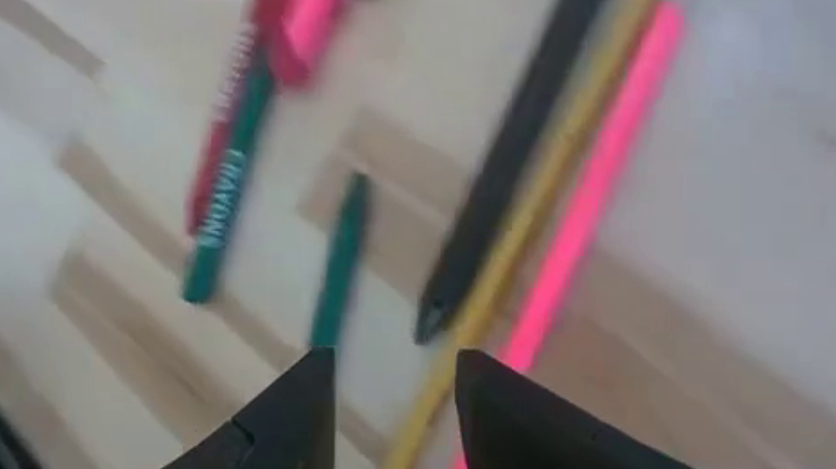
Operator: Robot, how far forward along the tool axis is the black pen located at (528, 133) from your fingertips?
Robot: Around 5.2 cm.
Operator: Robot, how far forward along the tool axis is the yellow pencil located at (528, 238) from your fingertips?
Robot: Around 4.4 cm.
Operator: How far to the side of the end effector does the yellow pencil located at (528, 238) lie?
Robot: Right 3.6 cm.
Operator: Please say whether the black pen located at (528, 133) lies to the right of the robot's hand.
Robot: Yes.
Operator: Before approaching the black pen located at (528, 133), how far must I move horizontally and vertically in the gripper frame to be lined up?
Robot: Right 3.6 cm; up 3.7 cm.
